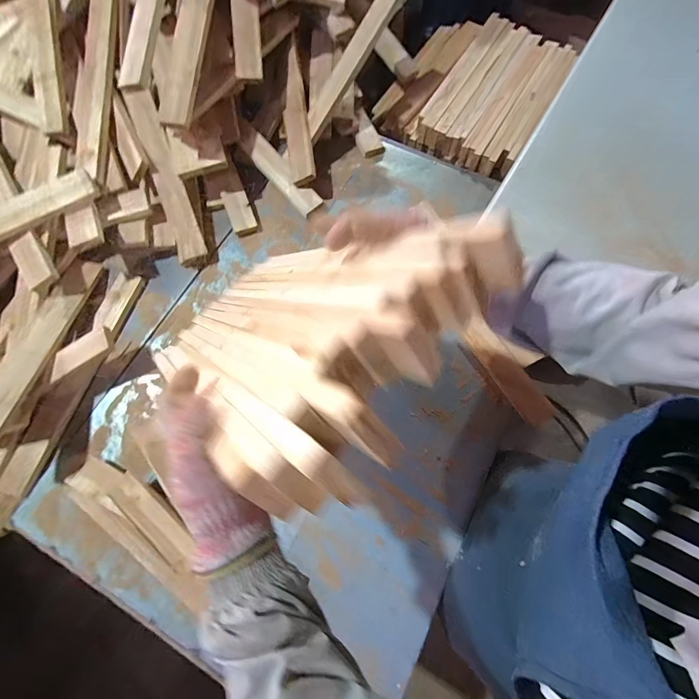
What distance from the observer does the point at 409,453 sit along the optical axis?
0.68 meters

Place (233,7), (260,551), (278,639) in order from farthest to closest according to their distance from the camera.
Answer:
(233,7), (260,551), (278,639)

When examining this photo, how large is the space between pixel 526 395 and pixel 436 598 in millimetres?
430

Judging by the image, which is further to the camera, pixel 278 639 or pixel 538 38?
pixel 538 38

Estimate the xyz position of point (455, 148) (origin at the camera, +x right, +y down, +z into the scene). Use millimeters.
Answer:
(294, -560, 908)

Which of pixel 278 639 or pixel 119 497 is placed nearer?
pixel 278 639

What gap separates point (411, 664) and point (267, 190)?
105.4 centimetres

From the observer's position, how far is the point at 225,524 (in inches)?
10.04

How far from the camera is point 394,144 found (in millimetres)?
942

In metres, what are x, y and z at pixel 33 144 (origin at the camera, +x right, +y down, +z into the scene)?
(-0.769, -0.500, 0.795)

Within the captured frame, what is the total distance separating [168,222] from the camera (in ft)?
2.62

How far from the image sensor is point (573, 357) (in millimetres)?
366

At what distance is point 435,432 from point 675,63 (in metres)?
0.97

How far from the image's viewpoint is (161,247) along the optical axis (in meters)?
0.79

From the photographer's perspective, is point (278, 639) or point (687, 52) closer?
point (278, 639)

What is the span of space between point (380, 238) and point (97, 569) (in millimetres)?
779

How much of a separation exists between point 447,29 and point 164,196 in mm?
1118

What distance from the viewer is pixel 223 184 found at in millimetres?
847

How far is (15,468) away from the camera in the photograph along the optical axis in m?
0.65

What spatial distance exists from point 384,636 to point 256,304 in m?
0.61

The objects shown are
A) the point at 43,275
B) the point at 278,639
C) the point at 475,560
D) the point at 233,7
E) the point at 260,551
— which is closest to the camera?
the point at 278,639

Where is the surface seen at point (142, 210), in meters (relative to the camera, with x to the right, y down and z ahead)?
(-0.488, -0.327, 0.771)

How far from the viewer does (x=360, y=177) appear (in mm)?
902
